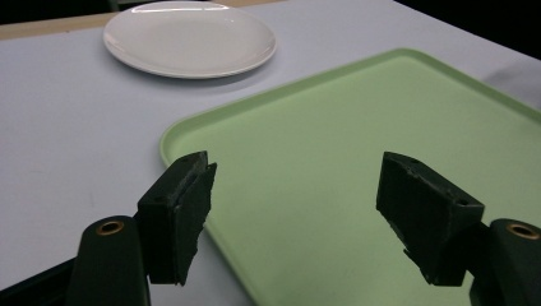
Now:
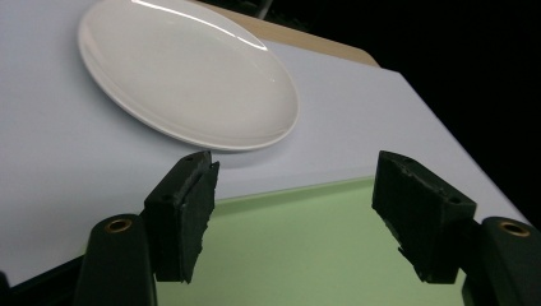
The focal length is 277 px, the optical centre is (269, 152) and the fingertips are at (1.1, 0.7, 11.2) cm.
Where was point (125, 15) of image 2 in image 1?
[133, 21]
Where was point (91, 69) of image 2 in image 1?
[117, 55]
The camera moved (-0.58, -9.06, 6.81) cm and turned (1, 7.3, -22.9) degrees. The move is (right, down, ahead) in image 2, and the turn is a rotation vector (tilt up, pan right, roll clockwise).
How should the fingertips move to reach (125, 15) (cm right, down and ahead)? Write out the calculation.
Same point in image 1: (133, 21)
Lens distortion: small
With the camera's turn undone = (133, 21) rotated by (-1, -7.3, 22.9) degrees = (155, -33)
Parallax in y = -33 − 15 = -48 px
Pixels from centre = -33 − 152 = -185 px
Depth = (focal length × move down − pixels from centre × move ahead) ÷ parallax = (277 × (-9.06) − (-185) × 6.81) ÷ (-48) = (-2509.62 − (-1259.85)) ÷ (-48) = -1249.77 ÷ (-48) = 26.0 cm
Right of the camera ≈ -13.6 cm
Down from the camera ≈ -13.0 cm
Offset = (right, down, depth) − fingertips = (-13.6, -13.0, 26.0) − (1.1, 0.7, 11.2) = (-14.7, -13.7, 14.8) cm
Between the fingers? no
